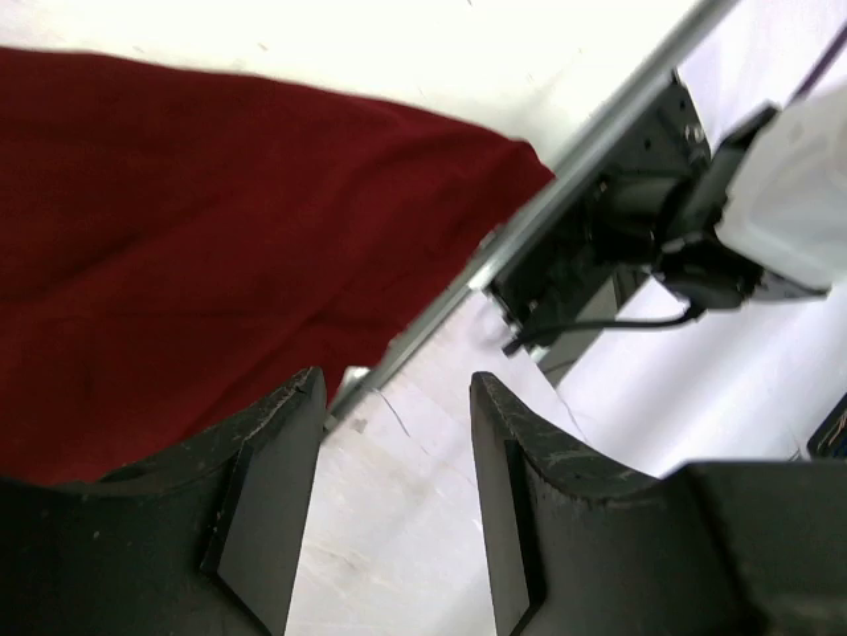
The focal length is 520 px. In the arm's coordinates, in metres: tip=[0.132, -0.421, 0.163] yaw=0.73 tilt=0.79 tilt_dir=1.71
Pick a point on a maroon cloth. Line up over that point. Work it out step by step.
Maroon cloth: pixel (216, 235)
Going straight down, the gripper lands at: (295, 311)
Offset right in the image ≈ -0.030 m
Offset up in the image ≈ 0.035 m
Image right, in the arm's axes = (cos(yaw), sin(yaw)) = (cos(0.73), sin(0.73)) = (0.745, 0.667)
Image up, in the arm's axes = (-sin(yaw), cos(yaw)) = (-0.667, 0.745)
Move = offset right * image right + offset up * image up = -0.030 * (0.745, 0.667) + 0.035 * (-0.667, 0.745) = (-0.046, 0.006) m
New position = tip + move = (0.132, -0.421) + (-0.046, 0.006) = (0.086, -0.415) m
Distance to move = sqrt((-0.046)^2 + 0.006^2) = 0.046 m
Already lined up (within 0.02 m)? 0.046 >= 0.02, so no
